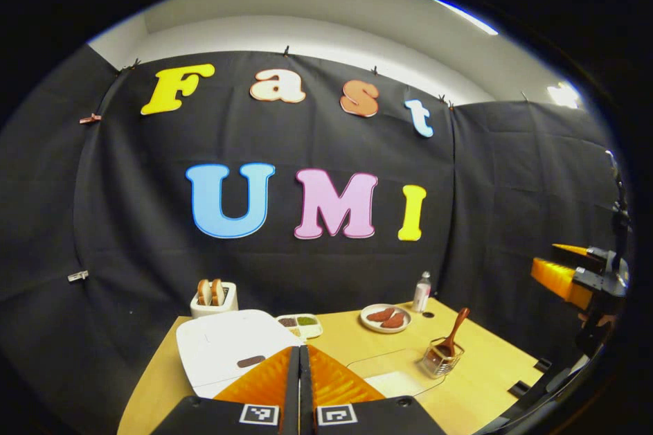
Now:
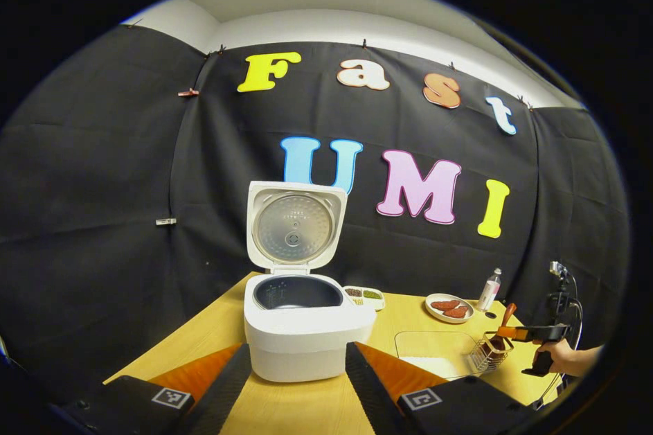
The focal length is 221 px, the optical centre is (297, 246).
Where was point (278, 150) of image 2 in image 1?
[183, 182]
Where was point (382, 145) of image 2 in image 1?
[295, 165]
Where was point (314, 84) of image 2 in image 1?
[224, 100]
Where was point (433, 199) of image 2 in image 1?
[350, 214]
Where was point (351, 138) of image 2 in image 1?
[262, 161]
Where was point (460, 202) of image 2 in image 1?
[378, 213]
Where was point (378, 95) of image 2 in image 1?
[292, 108]
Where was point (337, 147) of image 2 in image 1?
[247, 173]
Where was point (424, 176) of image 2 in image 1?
[340, 193]
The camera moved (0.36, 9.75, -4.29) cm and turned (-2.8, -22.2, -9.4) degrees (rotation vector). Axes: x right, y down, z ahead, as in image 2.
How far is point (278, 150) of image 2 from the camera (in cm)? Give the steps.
In image 1: (183, 182)
Lens distortion: too large to triangulate
Estimated depth: about 84.0 cm
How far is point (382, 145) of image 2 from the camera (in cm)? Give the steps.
In image 1: (295, 165)
Lens distortion: too large to triangulate
Estimated depth: about 76.8 cm
